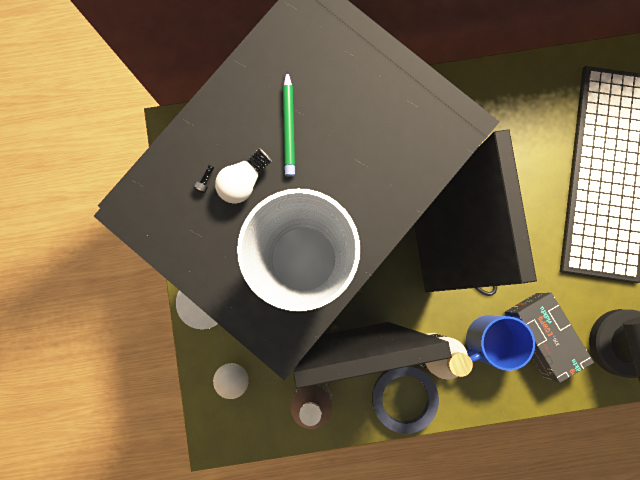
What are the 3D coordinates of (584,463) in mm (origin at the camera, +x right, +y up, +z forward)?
(707, -598, 1683)

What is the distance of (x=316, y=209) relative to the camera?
1.555 ft

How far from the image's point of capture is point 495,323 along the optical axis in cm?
105.0

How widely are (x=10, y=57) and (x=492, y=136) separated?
1.686 metres

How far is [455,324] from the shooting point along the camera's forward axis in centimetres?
105.5

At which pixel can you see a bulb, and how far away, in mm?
(241, 178), 517 mm

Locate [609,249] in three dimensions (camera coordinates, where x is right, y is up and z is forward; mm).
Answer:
(482, -16, 1047)

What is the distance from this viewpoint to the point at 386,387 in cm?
104.6

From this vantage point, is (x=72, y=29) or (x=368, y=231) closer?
(x=368, y=231)

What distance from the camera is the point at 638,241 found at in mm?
1048

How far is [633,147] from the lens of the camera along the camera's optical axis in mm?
1064

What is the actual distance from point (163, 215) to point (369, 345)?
0.823ft

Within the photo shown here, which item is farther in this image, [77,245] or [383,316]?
[77,245]

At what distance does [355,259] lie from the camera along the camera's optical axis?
17.11 inches

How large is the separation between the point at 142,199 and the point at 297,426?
613 mm

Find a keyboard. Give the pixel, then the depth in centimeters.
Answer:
(605, 179), 105.9 centimeters

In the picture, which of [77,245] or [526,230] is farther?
[77,245]

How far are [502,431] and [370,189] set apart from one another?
4.438 ft

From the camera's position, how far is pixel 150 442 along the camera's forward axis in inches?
66.91
